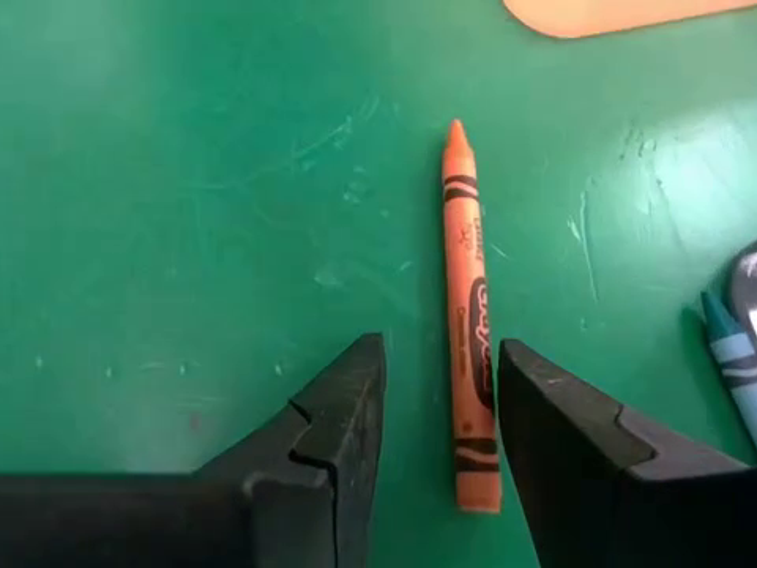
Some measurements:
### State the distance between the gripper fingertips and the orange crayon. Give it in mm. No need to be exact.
12

